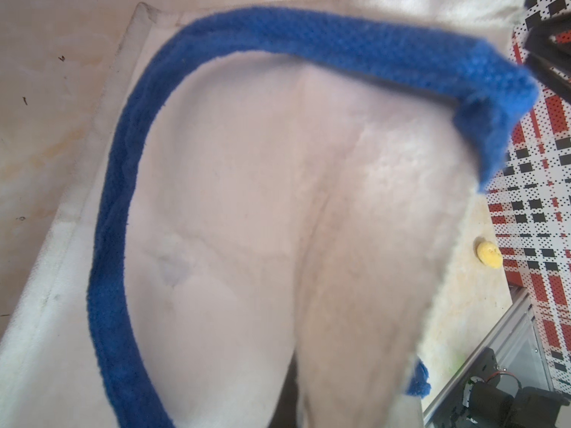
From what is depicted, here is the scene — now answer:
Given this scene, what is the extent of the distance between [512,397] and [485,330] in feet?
0.497

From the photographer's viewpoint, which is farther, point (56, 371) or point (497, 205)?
point (497, 205)

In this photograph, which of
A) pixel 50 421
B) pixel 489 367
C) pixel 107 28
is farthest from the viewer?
pixel 489 367

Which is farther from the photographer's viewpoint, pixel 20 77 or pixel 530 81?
pixel 20 77

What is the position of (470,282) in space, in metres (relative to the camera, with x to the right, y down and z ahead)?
(0.388, 0.134, 0.495)

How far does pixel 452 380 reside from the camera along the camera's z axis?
44.8 centimetres

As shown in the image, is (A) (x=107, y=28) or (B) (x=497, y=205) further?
(B) (x=497, y=205)

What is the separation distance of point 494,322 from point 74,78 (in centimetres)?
79.7

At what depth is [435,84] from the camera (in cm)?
5.9

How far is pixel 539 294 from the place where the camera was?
56.1 cm

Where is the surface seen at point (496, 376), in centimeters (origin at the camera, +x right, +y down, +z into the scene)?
(43.5, 31.4, 48.6)

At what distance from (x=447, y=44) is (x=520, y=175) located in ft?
2.229

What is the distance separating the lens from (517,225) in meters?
0.556

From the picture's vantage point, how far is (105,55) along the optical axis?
0.271m

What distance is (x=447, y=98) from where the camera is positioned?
0.200 feet

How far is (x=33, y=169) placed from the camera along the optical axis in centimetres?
24.4

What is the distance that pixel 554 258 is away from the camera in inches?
20.18

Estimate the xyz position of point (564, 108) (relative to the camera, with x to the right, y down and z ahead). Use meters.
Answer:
(0.533, -0.188, 0.426)

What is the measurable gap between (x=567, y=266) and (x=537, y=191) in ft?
0.554

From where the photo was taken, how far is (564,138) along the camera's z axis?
439 mm

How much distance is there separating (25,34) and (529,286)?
95.6cm

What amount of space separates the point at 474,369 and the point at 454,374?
2.09 inches

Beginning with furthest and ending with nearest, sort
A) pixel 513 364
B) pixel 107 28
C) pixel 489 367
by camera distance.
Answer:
pixel 513 364 > pixel 489 367 > pixel 107 28
